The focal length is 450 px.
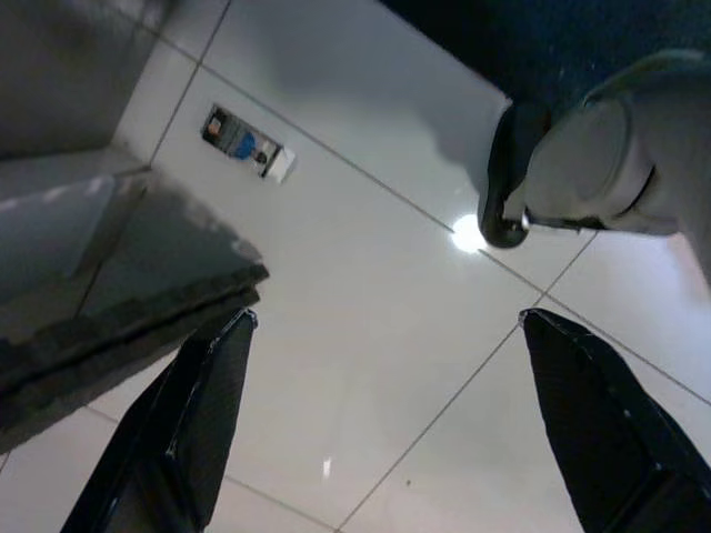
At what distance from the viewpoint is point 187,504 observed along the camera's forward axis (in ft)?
0.240

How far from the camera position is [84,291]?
66.4 centimetres

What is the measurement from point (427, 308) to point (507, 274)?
0.415 feet

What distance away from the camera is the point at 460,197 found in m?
0.625

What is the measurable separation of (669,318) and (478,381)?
30.3cm

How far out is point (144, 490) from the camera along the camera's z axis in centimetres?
6.6

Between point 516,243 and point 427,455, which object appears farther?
point 427,455

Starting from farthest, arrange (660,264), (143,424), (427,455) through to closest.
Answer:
(427,455) > (660,264) > (143,424)

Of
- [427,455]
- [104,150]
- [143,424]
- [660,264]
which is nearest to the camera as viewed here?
[143,424]

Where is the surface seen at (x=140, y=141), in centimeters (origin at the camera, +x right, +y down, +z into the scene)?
(-30.2, -16.8, 59.9)

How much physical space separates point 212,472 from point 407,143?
22.27 inches

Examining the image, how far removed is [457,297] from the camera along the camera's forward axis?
2.205 feet

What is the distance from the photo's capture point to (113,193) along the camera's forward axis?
53.5cm

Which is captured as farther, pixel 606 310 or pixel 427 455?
pixel 427 455

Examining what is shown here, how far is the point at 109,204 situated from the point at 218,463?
1.813 ft

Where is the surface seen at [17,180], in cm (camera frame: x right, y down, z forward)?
(-31.5, -7.8, 40.2)

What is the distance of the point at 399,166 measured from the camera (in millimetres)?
612

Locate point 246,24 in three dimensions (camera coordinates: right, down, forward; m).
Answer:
(-0.149, -0.303, 0.560)

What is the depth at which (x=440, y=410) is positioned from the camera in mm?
740

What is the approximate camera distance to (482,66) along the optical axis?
1.878ft

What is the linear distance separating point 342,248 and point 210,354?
22.25 inches

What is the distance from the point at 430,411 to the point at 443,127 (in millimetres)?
449
